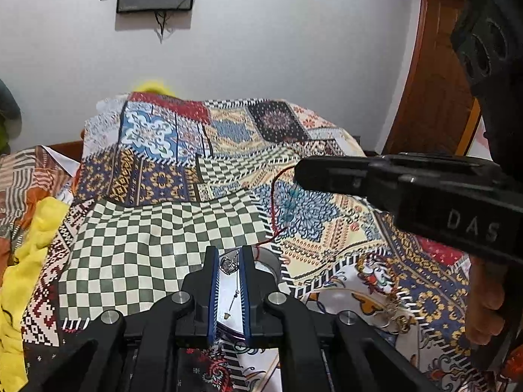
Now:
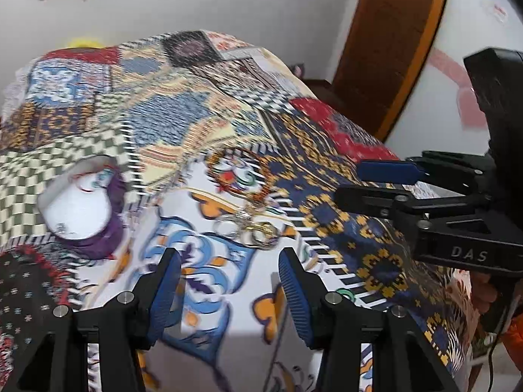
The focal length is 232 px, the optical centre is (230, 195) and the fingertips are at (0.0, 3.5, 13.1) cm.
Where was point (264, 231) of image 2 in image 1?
[402, 322]
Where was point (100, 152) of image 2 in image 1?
[241, 237]
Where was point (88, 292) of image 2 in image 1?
[256, 379]
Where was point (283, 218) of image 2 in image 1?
[408, 311]
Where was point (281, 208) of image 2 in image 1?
[407, 304]
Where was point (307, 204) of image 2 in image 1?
[420, 300]
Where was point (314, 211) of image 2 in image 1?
[424, 304]
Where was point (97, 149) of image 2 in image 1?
[237, 233]
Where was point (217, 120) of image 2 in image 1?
[348, 222]
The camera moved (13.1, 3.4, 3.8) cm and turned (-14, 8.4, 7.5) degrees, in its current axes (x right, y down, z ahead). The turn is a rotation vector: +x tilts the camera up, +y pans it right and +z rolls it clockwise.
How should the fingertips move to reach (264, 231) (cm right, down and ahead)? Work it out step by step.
In image 1: (402, 322)
Lens distortion: too large to triangulate
Depth ≈ 16.8 cm
Right of the camera = (x - centre x) × depth / focal length = (264 - 230) × 16.8 / 232 = 2.5 cm
Down from the camera = (y - centre y) × depth / focal length = (231 - 195) × 16.8 / 232 = 2.6 cm
From the fingertips = (right, down, depth) - fingertips = (2.5, 2.6, 16.8) - (0.0, 3.5, 13.1) = (2.5, -0.9, 3.7) cm
Would closing now pinch that exact spot? no
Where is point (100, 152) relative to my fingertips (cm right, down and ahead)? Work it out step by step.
In image 1: (241, 237)
Lens distortion: too large to triangulate
Depth ≈ 24.7 cm
Right of the camera ≈ -15.8 cm
Down from the camera ≈ -5.2 cm
From the fingertips = (right, down, depth) - fingertips = (-15.8, -5.2, 24.7) - (0.0, 3.5, 13.1) = (-15.8, -8.7, 11.6) cm
Would closing now pinch that exact spot? no
